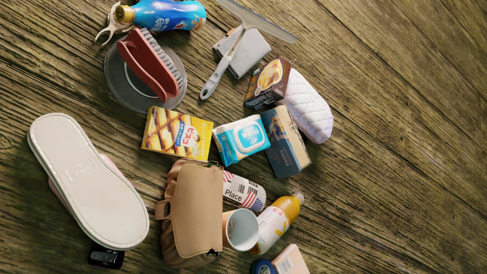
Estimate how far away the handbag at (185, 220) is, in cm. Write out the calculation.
Opposite edges: (189, 158), (187, 268)
Actual size ≈ 20.5 cm
Size in the image = √((189 − 187)² + (268 − 158)²) = 110 px
Focal length ≈ 350 px
Distance = focal length × actual size ÷ size in the image = 350 × 20.5 ÷ 110 = 65.2 cm
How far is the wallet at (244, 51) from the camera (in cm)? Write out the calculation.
Opposite edges: (227, 68), (265, 39)
Actual size ≈ 11.9 cm
Size in the image = √((265 − 227)² + (68 − 39)²) = 48 px
Distance = focal length × actual size ÷ size in the image = 350 × 11.9 ÷ 48 = 86.8 cm
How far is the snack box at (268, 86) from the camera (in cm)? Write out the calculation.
Opposite edges: (275, 58), (261, 108)
Actual size ≈ 12.9 cm
Size in the image = √((275 − 261)² + (108 − 58)²) = 52 px
Distance = focal length × actual size ÷ size in the image = 350 × 12.9 ÷ 52 = 86.8 cm
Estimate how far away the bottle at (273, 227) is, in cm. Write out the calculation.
Opposite edges: (302, 194), (248, 250)
Actual size ≈ 18.1 cm
Size in the image = √((302 − 248)² + (250 − 194)²) = 78 px
Distance = focal length × actual size ÷ size in the image = 350 × 18.1 ÷ 78 = 81.2 cm
